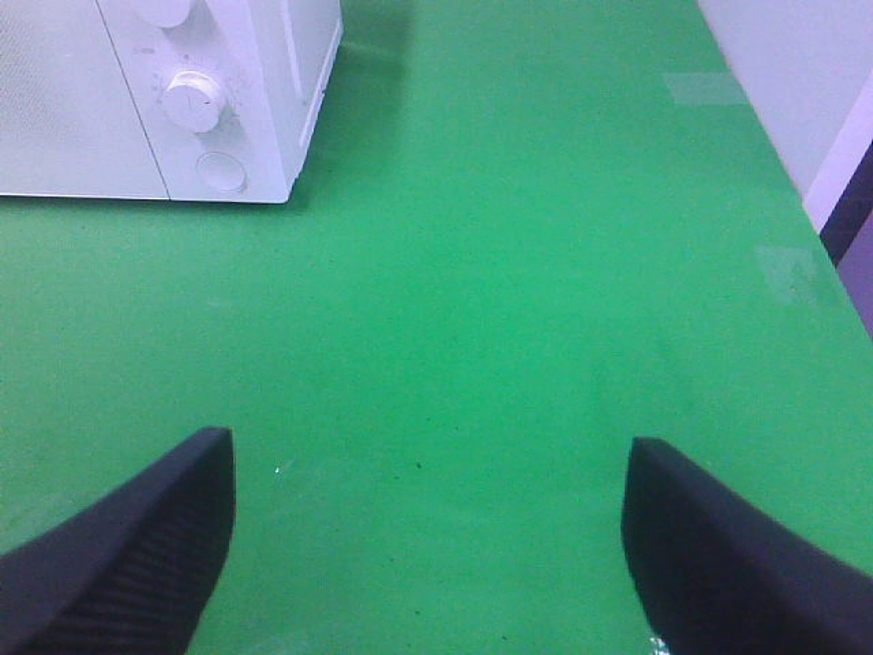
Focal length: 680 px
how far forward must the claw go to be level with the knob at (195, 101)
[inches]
Around 14.2 in.

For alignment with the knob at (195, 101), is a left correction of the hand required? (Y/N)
Y.

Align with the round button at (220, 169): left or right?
Left.

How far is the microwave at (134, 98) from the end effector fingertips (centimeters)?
Around 42.9 cm.

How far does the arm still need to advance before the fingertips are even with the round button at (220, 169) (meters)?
Around 0.403 m.

